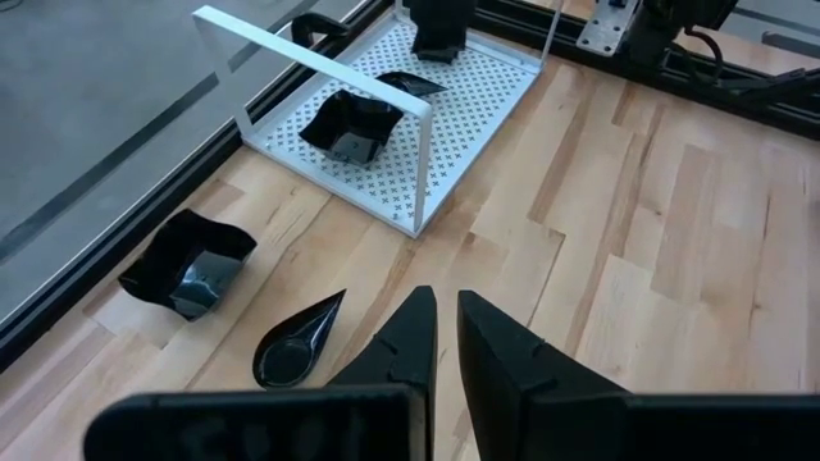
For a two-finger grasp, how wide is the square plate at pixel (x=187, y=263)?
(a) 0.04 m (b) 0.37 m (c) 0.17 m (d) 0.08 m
d
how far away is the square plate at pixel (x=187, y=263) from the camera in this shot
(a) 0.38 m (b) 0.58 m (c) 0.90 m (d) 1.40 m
a
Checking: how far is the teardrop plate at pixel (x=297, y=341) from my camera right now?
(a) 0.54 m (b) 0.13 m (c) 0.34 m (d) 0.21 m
c
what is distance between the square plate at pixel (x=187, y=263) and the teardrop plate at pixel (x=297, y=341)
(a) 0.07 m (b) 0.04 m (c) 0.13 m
c
